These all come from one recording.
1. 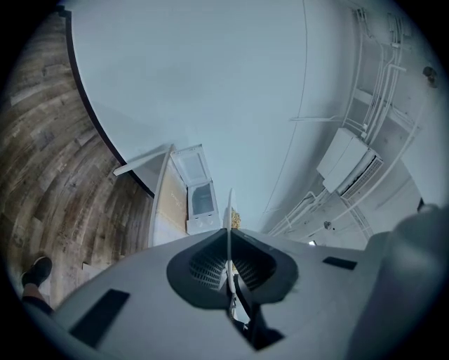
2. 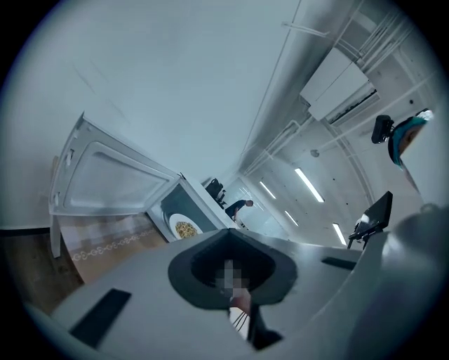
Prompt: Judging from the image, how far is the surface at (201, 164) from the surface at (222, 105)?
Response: 85 cm

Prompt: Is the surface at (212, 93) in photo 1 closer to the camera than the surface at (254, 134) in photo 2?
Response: yep

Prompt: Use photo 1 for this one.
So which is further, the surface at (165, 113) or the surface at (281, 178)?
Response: the surface at (281, 178)

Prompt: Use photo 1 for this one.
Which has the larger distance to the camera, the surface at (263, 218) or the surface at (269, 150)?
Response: the surface at (263, 218)

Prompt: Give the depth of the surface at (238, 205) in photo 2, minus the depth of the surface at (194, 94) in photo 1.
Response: 235 cm

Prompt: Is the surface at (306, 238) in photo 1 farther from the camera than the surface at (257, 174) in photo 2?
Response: nope

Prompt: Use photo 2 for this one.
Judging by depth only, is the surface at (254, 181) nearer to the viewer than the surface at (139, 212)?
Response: nope

